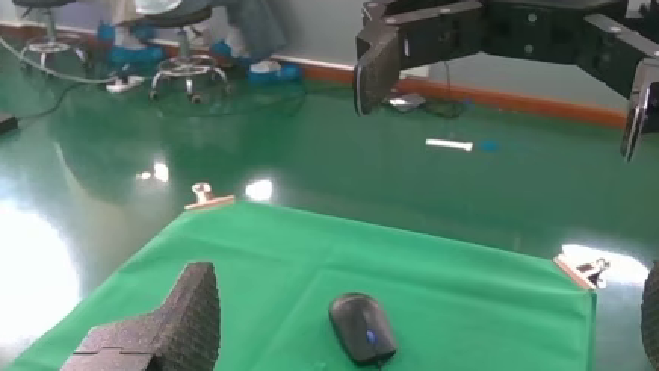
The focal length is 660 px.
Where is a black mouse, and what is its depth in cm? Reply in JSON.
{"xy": [361, 327], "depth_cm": 72.2}
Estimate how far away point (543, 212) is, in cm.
230.6
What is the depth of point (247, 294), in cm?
81.3
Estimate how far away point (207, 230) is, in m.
0.92
